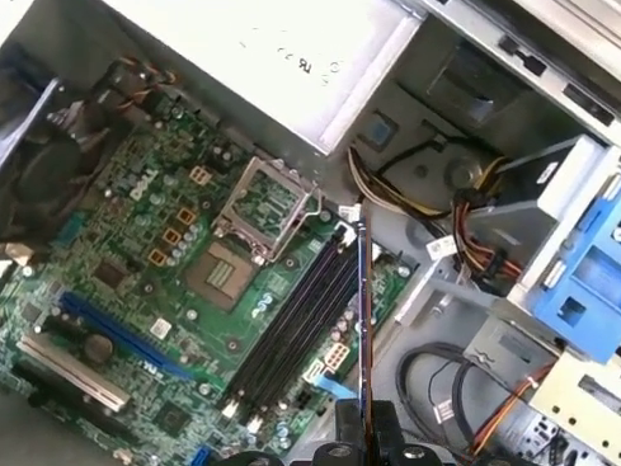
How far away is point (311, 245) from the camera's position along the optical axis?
372mm

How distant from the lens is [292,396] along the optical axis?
37.0 centimetres

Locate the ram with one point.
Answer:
(365, 319)

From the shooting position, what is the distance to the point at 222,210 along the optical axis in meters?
0.365

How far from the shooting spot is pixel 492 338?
0.330 meters

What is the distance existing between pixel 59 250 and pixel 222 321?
13.1 cm

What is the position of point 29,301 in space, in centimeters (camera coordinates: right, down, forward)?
(-20.7, 5.1, 37.4)

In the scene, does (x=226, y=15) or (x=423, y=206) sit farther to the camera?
(x=423, y=206)

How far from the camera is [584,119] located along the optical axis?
0.733 ft

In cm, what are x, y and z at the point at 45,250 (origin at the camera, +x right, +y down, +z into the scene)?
(-19.0, 1.3, 36.5)

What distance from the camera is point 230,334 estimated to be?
37.2cm

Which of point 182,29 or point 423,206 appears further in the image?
point 423,206

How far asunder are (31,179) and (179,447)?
0.725ft

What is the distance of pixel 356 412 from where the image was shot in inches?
5.91

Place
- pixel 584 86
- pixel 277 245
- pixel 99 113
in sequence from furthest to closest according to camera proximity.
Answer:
pixel 277 245 > pixel 99 113 > pixel 584 86

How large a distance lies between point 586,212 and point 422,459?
166 millimetres

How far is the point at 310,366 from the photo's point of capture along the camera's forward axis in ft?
1.207

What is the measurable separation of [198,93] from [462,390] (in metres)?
0.289
